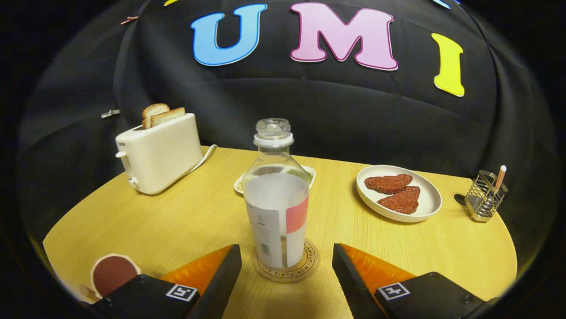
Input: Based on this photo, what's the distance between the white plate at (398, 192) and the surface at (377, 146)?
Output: Straight line: 28.2 cm.
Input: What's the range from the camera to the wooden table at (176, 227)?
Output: Approximately 27.3 cm.
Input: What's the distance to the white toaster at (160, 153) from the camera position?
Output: It's about 36.5 cm away.
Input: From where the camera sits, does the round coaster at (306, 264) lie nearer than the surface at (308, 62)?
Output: yep
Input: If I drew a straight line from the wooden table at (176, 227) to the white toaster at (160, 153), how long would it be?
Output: About 20.2 cm, straight-line.
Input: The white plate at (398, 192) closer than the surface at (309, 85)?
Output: yep
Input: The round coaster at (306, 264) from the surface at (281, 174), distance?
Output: My estimate is 15.1 cm.
